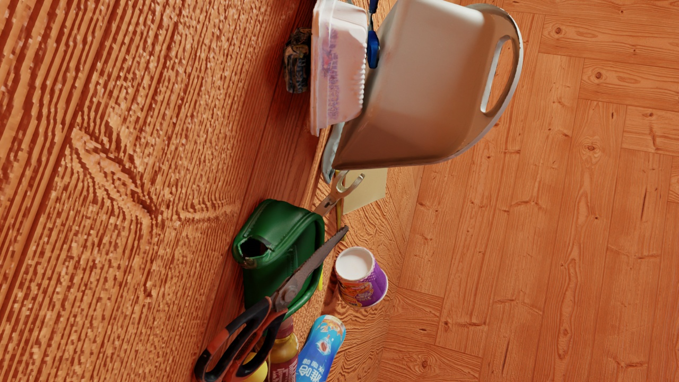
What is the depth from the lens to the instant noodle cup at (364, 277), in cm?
101.7
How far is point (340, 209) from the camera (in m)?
0.908
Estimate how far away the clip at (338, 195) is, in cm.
76.6
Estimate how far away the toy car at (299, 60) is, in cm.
53.3
